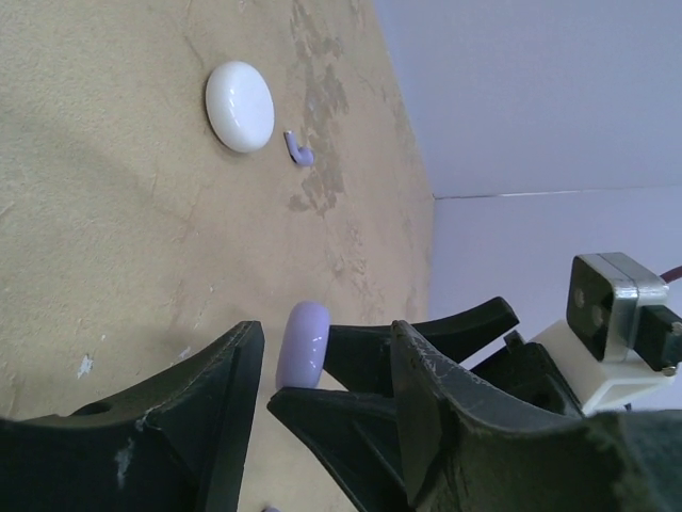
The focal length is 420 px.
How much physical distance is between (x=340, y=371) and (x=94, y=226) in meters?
0.14

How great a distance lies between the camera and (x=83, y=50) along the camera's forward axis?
0.16 m

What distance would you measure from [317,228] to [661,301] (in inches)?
9.75

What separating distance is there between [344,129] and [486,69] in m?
0.33

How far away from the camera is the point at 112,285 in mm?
171

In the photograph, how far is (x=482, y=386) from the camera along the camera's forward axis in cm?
8.8

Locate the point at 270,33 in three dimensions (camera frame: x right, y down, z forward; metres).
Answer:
(-0.053, -0.158, 0.288)

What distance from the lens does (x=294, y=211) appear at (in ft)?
1.05

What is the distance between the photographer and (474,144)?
2.553 feet

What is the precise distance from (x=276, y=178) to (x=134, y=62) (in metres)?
0.13

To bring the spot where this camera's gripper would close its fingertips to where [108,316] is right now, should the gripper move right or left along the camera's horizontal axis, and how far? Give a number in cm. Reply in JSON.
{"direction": "left", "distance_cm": 9.0}

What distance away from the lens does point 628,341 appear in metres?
0.18

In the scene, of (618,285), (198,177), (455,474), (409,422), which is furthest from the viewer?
(198,177)

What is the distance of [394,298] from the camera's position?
0.60 metres

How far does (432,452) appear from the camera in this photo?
0.260 feet

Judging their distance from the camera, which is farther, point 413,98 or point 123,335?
point 413,98

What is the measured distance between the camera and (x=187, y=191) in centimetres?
21.2

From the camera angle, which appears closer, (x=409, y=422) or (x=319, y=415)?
(x=409, y=422)

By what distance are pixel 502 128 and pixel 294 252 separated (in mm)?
565

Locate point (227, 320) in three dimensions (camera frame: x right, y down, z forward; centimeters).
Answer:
(-7.0, 3.6, 24.2)

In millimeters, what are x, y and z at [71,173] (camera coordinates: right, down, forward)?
(-104, -33, 155)

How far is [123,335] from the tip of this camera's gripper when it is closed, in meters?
0.09

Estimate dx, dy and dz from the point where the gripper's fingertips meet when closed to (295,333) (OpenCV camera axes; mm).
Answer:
(-14, 8, 36)

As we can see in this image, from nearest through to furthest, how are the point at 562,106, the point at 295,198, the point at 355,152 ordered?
1. the point at 295,198
2. the point at 355,152
3. the point at 562,106

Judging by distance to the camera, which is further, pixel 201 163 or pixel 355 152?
pixel 355 152

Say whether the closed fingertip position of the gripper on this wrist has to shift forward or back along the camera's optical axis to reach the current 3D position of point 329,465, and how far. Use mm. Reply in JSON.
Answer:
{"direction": "forward", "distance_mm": 36}

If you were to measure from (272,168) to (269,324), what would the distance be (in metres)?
0.11
